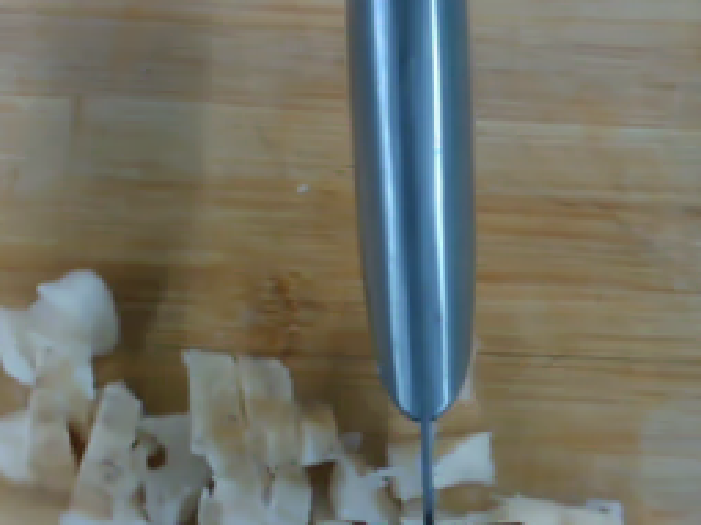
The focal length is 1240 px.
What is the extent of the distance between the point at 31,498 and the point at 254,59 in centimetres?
12.2

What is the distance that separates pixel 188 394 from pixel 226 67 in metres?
0.082

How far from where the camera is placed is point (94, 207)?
1.030ft

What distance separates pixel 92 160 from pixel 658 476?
161 mm

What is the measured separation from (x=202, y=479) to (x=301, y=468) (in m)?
0.025

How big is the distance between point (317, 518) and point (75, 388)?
0.065 metres

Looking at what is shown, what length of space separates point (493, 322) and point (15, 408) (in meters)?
0.120

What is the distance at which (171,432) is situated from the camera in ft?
1.001

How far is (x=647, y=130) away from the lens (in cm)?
30.1

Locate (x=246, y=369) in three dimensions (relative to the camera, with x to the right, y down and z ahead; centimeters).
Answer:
(-2.5, 2.6, 30.0)

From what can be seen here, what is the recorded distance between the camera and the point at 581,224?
30.3 cm

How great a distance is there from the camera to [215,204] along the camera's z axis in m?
0.311

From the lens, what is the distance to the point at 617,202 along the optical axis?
30.2cm

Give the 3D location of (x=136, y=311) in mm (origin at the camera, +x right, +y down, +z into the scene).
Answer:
(-53, 12, 314)

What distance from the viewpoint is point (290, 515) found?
0.973 ft

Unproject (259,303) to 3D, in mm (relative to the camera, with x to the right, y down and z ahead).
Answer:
(-22, 10, 311)

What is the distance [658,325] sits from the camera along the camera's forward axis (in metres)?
0.302

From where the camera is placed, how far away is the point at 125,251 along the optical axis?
31.4 cm
